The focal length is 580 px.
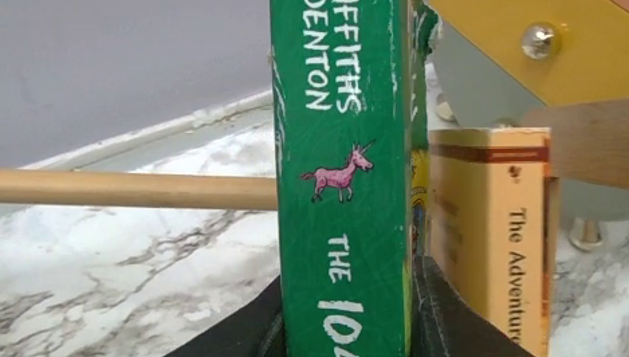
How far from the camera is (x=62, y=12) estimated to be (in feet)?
1.257

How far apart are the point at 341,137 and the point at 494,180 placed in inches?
2.90

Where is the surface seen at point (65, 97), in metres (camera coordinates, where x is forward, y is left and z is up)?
(0.422, 0.168, 0.055)

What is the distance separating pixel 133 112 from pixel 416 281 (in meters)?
0.380

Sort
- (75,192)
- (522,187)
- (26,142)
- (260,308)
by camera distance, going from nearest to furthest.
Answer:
(260,308) < (522,187) < (75,192) < (26,142)

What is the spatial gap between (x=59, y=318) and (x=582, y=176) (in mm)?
303

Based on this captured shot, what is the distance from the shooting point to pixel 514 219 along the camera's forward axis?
15.5 cm

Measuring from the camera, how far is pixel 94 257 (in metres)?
0.386

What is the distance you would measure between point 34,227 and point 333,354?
0.352 meters

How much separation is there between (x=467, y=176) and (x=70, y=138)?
35.4cm

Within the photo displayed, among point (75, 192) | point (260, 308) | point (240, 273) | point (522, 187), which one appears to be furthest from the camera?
point (240, 273)

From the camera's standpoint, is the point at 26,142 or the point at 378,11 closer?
the point at 378,11

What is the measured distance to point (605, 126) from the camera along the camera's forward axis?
0.182 m

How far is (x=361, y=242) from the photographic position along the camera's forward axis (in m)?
0.097

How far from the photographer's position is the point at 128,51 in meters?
0.422

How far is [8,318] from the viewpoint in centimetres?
35.7

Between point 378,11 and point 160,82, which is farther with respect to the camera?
point 160,82

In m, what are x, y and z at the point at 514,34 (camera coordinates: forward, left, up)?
(0.352, -0.125, 0.090)

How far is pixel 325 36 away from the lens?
3.80 inches

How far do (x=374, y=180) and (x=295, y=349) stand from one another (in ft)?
0.102

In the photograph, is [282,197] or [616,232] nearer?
[282,197]

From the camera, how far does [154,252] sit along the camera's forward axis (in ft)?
1.276

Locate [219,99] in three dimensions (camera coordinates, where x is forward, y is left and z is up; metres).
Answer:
(0.489, 0.075, 0.063)
